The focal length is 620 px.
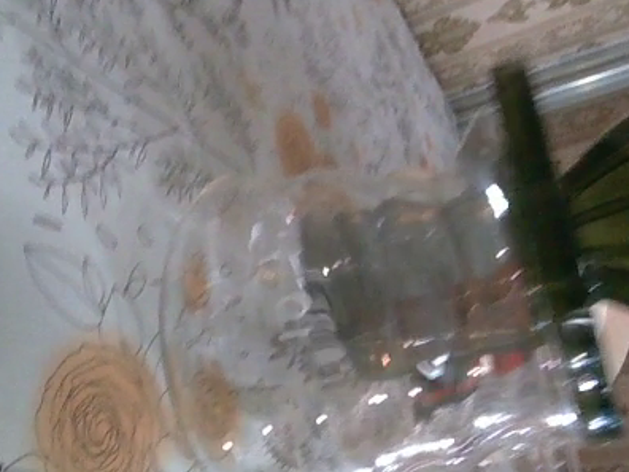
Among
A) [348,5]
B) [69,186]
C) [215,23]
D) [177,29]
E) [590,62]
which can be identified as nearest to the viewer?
[69,186]

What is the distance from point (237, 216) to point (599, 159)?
120 mm

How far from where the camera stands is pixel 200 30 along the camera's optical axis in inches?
8.99

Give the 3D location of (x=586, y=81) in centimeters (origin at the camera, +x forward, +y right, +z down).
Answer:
(77.9, 32.7, -18.4)

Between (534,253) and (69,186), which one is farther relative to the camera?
(69,186)

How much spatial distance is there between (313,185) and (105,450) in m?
0.178

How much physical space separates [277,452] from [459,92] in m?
0.701

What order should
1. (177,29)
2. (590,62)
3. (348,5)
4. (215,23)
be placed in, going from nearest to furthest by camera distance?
(177,29) < (215,23) < (348,5) < (590,62)

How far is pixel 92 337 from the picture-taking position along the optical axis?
14.1cm

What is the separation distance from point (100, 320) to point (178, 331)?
3.1 centimetres

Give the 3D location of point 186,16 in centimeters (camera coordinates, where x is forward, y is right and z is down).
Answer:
(22.1, -4.5, -7.7)

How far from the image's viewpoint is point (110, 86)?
0.171m

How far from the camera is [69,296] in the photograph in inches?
5.42

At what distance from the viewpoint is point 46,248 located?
0.135 metres

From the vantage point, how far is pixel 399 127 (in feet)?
1.608

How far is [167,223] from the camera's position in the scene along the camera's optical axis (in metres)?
0.180

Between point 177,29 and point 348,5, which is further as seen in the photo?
point 348,5

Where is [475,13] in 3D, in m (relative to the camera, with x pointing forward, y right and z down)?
(0.689, 0.171, -0.236)

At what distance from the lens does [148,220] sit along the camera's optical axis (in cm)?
17.2

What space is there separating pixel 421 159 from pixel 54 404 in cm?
45.0

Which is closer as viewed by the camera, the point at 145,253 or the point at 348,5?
the point at 145,253

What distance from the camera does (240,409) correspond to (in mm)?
191

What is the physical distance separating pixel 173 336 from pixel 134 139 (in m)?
0.057
